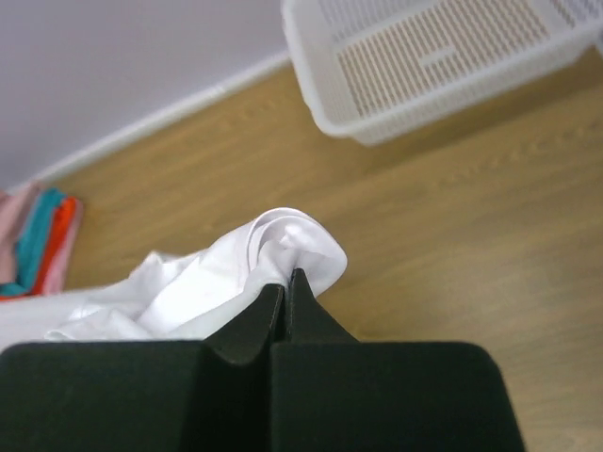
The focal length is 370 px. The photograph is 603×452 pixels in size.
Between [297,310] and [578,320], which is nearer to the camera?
[297,310]

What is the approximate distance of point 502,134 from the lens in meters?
0.448

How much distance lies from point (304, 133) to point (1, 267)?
52.6 centimetres

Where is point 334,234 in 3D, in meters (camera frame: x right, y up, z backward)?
(0.041, -0.008, -0.489)

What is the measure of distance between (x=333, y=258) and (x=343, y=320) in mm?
295

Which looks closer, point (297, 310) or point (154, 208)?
point (297, 310)

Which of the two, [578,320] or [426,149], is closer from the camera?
[578,320]

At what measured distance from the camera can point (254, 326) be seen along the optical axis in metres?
0.088

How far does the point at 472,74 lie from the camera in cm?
37.9

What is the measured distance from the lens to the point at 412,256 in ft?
1.452

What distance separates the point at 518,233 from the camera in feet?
1.336

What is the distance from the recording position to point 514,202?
16.49 inches

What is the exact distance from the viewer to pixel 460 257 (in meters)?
0.423

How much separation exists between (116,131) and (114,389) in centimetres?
80.8

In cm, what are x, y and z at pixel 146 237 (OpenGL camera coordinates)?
(-26.1, -1.6, -61.2)

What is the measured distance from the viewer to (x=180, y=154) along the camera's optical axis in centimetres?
64.1

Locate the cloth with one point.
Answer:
(236,273)

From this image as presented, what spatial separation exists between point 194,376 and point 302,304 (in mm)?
68
